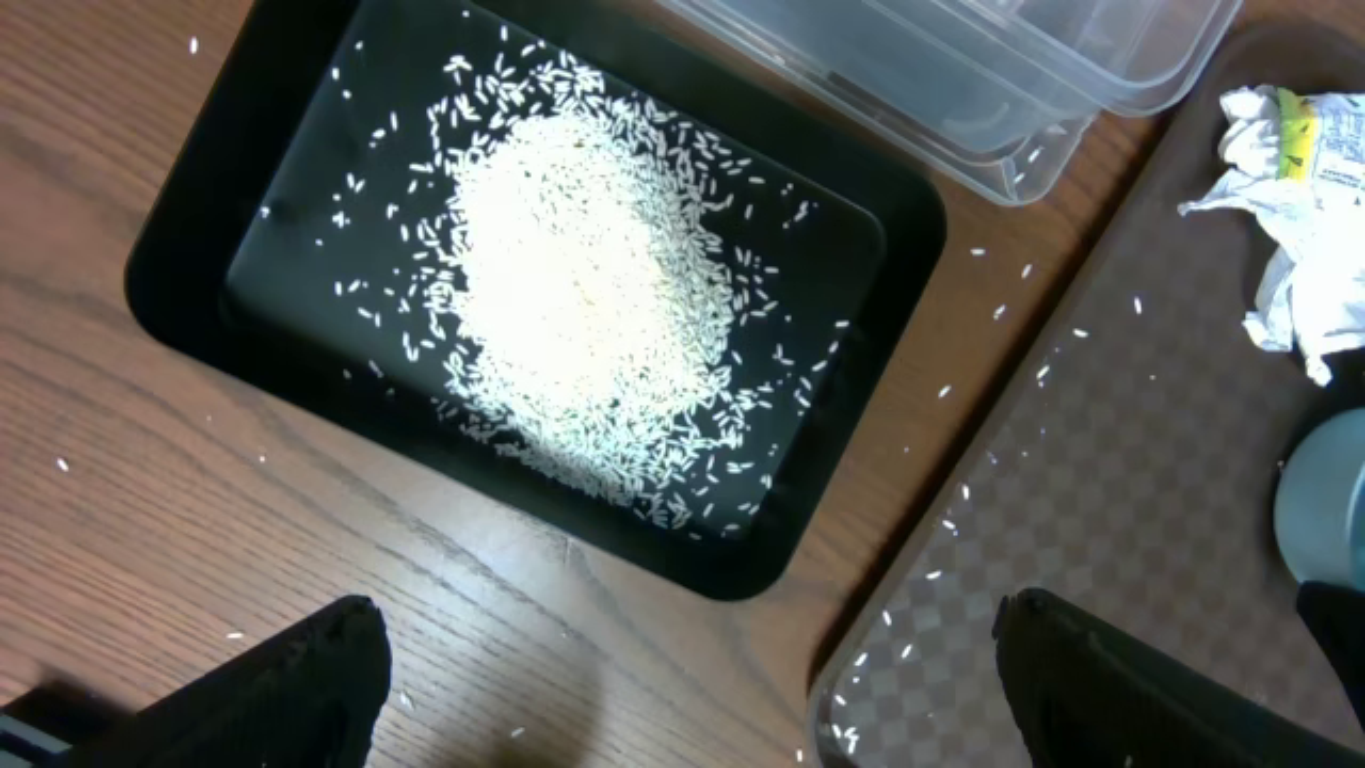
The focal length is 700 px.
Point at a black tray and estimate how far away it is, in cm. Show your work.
Location: (229, 269)
Edges: (214, 93), (867, 399)
Apparent size = √((867 - 214)² + (399 - 93)²) = 721 px
Real size ≈ 27.9 cm
Depth = focal length · real size / apparent size = 700 · 27.9 / 721 = 27.1 cm
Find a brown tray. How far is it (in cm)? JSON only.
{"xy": [1101, 504], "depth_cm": 32.0}
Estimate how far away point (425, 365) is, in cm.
29.5
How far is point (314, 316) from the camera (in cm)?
29.1
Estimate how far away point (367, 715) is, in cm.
9.1
